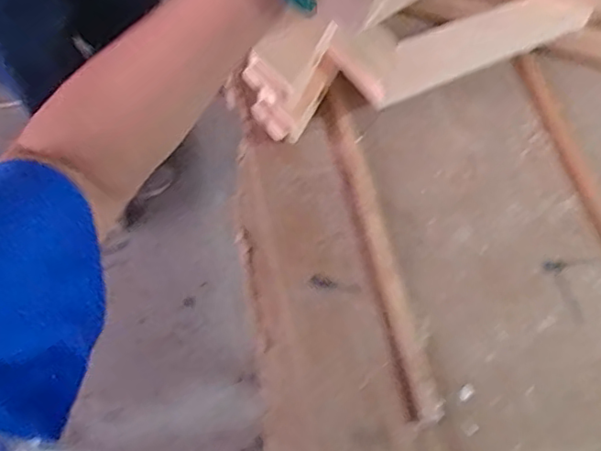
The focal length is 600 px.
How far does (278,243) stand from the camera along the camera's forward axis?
614 millimetres

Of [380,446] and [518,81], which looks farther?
[518,81]

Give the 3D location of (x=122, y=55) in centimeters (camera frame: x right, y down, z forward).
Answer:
(-9.6, -9.2, 32.2)

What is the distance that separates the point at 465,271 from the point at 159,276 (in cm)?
92.0

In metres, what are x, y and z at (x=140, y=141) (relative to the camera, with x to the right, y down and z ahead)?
(-0.091, -0.048, 0.338)

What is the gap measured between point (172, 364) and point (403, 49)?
2.935ft

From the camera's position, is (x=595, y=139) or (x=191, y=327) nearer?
(x=595, y=139)

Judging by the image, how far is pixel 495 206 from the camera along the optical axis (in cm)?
65.1

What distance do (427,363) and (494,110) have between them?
12.72 inches

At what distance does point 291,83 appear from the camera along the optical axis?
59.3cm

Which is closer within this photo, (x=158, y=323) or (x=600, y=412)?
(x=600, y=412)

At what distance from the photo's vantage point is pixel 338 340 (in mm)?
573

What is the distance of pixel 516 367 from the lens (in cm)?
56.7

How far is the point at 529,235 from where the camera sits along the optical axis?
63.5 centimetres

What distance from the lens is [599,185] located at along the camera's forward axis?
0.68m

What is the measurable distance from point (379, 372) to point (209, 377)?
0.80m

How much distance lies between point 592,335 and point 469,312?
0.12m

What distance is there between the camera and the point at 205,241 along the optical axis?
142.3cm

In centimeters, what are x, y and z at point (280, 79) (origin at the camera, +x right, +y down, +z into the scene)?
(-2.0, -14.6, 59.6)

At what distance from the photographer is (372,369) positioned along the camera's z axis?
55.9cm

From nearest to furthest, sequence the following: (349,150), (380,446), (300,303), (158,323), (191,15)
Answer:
(191,15)
(380,446)
(300,303)
(349,150)
(158,323)

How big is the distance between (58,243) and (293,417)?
1.023 ft

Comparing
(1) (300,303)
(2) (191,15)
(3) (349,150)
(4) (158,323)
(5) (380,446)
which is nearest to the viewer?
(2) (191,15)
